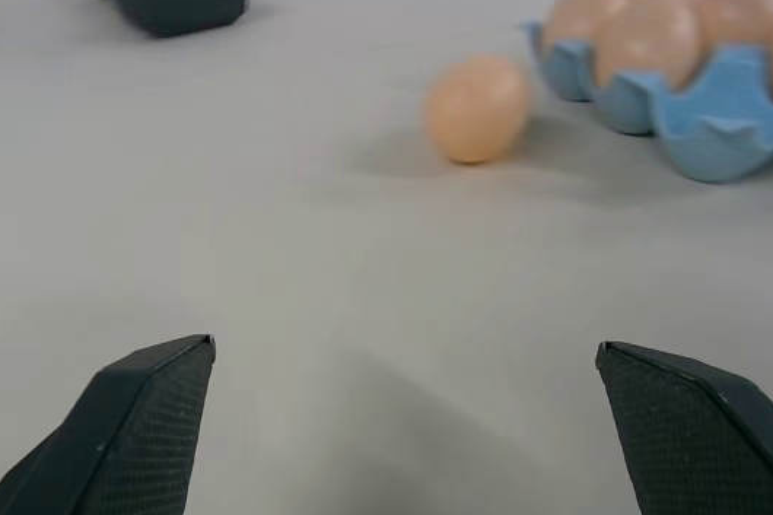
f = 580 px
The real-world width of the loose egg is close to 4.3 centimeters.
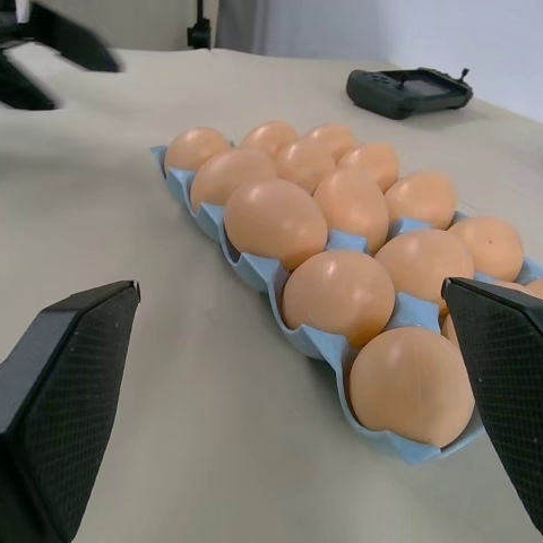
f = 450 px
The real-world width of the eggs is close to 4.4 centimeters.
